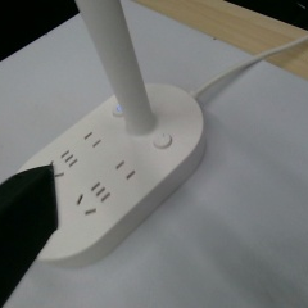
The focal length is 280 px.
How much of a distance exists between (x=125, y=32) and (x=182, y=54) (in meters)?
0.174

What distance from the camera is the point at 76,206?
20.2cm

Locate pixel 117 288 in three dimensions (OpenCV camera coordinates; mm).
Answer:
(-25, 93, 194)

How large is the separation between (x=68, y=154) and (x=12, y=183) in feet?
0.510

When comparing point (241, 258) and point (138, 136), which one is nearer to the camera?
point (241, 258)

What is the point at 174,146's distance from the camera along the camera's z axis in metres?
0.214

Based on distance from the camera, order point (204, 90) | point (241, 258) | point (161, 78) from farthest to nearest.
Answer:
point (161, 78), point (204, 90), point (241, 258)

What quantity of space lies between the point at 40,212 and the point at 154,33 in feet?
1.062

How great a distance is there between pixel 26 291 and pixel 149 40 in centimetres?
29.4

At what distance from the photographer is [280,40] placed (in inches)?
13.20

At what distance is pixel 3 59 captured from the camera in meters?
0.419

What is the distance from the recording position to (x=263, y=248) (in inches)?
7.45

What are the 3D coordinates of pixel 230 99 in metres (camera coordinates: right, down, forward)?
(0.075, -0.053, 0.269)

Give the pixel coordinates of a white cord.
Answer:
(254,59)

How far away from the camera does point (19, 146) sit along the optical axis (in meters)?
0.288

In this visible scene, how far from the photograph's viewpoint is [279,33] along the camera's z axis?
34.4 cm

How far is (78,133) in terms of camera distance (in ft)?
0.788

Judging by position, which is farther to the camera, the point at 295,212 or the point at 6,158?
the point at 6,158
